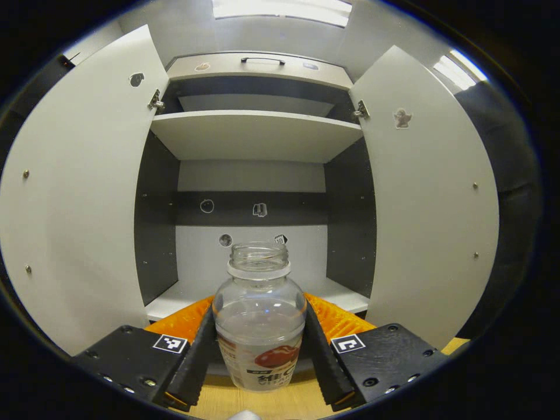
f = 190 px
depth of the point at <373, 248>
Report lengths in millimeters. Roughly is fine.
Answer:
Looks like 356 mm.
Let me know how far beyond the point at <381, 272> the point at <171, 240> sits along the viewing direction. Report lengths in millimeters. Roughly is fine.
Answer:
Estimated 140 mm.
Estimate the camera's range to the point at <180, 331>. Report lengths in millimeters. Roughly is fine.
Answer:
Close to 79 mm.
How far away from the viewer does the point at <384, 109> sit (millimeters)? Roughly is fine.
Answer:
That's 280 mm.
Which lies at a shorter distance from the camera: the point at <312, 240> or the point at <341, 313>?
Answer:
It looks like the point at <341, 313> is nearer.
